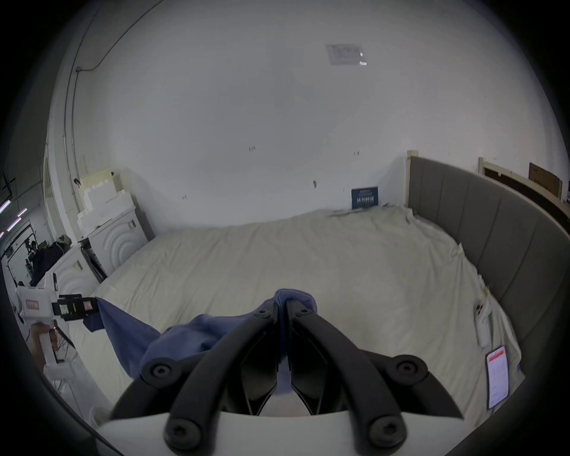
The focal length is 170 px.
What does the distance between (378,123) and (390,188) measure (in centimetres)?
41.5

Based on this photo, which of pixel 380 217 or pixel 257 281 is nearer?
pixel 257 281

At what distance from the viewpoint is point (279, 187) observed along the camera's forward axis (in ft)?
3.37

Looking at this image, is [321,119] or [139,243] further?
[139,243]

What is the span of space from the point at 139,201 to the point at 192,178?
0.79 meters

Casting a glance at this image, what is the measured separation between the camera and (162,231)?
1.35m

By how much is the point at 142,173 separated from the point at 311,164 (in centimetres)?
143.1

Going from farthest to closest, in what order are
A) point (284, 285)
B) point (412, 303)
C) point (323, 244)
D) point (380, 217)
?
point (380, 217)
point (323, 244)
point (284, 285)
point (412, 303)

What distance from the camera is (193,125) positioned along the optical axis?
88.5cm

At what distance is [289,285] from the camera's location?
0.53 m

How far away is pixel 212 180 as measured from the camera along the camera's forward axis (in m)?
1.06

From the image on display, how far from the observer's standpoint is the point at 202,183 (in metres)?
1.07

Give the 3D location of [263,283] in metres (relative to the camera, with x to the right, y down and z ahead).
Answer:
(-0.076, 0.188, 0.558)

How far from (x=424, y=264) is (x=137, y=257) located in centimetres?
162.6

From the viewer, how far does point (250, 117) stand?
33.19 inches

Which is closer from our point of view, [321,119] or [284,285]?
[284,285]

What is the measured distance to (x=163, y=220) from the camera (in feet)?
4.22

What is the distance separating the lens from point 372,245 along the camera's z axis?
60.1 centimetres

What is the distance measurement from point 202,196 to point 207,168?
0.22 meters

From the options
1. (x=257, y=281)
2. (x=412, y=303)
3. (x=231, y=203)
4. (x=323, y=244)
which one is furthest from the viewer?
(x=231, y=203)

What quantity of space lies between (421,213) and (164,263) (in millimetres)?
1408

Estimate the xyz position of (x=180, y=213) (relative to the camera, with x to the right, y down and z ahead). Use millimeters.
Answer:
(-868, -127, 1218)

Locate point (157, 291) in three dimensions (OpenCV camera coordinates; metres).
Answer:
(-0.575, 0.282, 0.579)
